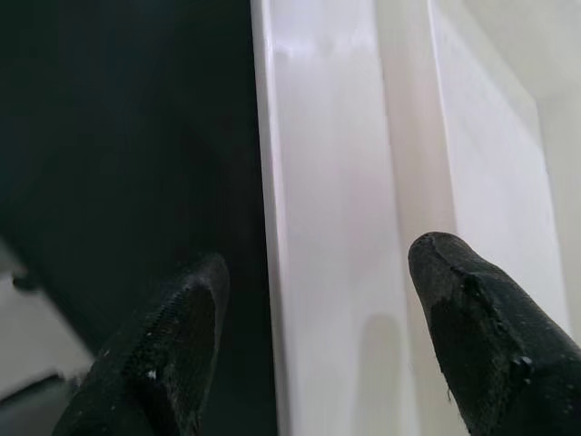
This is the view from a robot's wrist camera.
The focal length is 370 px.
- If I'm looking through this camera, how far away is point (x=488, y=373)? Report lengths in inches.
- 2.4 inches.
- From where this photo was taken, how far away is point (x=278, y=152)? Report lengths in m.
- 0.113 metres.
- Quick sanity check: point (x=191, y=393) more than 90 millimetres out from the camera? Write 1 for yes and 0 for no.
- 0
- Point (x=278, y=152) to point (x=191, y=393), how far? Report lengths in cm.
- 7.1 centimetres.
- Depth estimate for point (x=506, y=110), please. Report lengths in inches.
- 9.6 inches.
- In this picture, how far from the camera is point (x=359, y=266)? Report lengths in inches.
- 5.6 inches.
